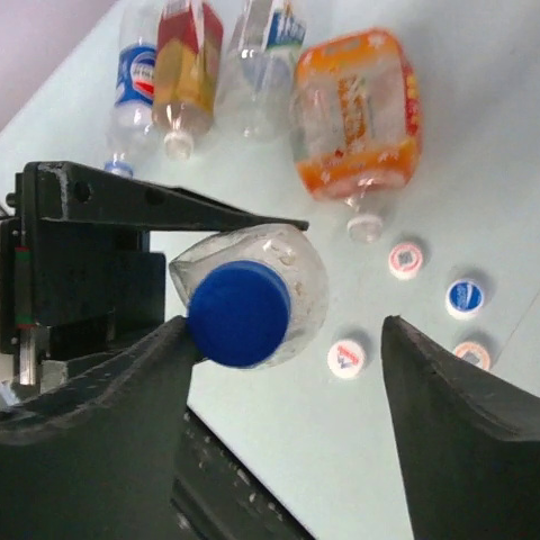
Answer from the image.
[INFO] grip width for the orange bottle seen at (356, 129): 116 millimeters.
[INFO] true length of the orange bottle seen at (356, 129): 184 millimeters.
[INFO] camera range to the blue cap seen at (240, 304): 135 millimeters.
[INFO] the blue cap seen at (240, 304) grip opening: 28 millimeters.
